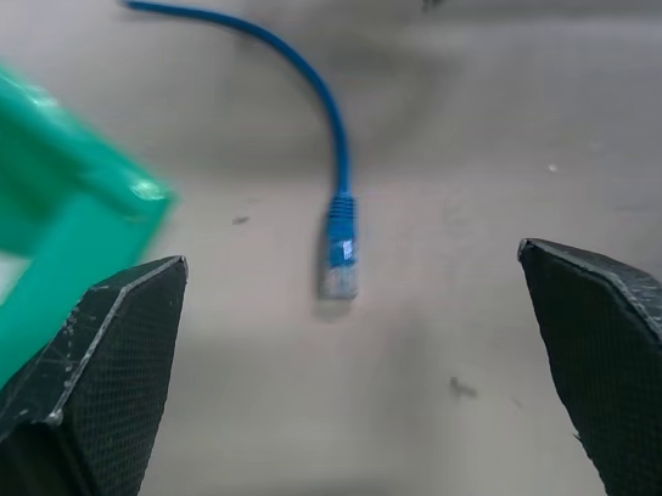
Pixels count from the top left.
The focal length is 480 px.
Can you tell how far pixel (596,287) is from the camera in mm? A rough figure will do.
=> about 76 mm
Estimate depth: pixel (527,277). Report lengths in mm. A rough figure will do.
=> about 102 mm
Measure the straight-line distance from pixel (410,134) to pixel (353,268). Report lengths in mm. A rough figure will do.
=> about 65 mm
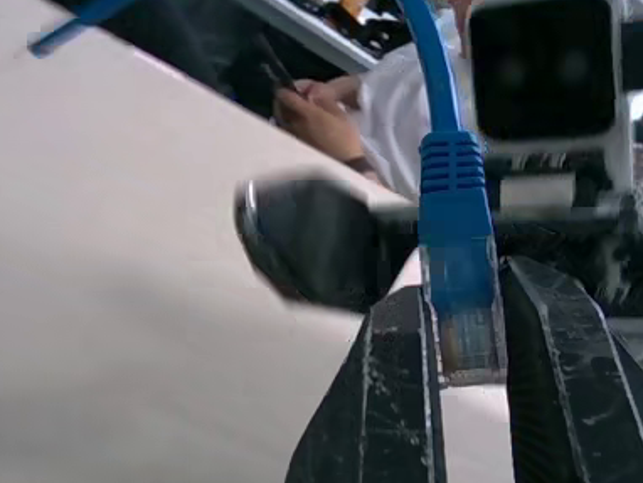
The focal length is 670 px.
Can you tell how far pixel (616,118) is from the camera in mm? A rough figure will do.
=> about 182 mm
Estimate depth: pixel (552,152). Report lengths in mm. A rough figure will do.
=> about 190 mm
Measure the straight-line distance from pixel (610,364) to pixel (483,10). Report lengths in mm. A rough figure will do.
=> about 146 mm
